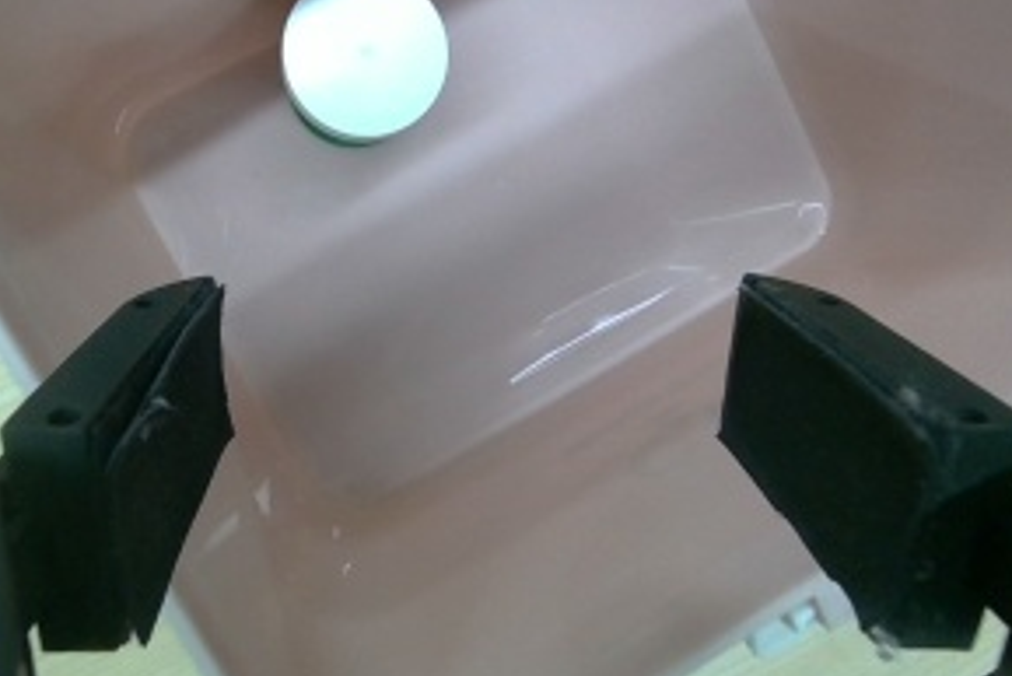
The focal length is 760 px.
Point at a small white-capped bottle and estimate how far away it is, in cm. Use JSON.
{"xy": [362, 54], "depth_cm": 18.1}
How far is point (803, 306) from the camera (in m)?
0.09
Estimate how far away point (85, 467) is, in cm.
6.7
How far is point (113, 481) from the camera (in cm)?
6.9
